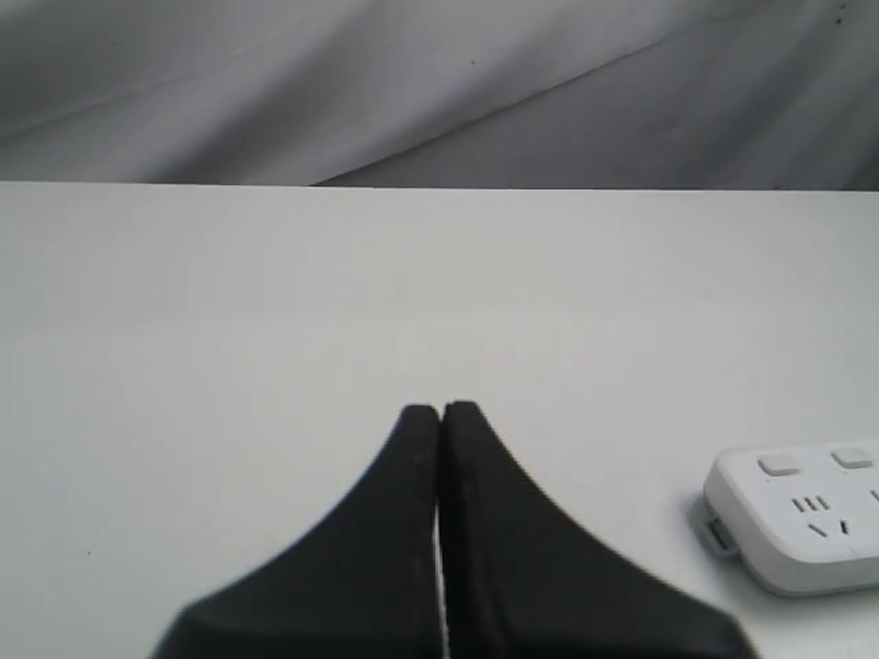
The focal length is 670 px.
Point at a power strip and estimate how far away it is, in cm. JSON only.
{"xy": [804, 515], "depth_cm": 31.1}
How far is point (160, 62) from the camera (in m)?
0.805
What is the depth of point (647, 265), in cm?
57.8
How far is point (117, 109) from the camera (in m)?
0.826
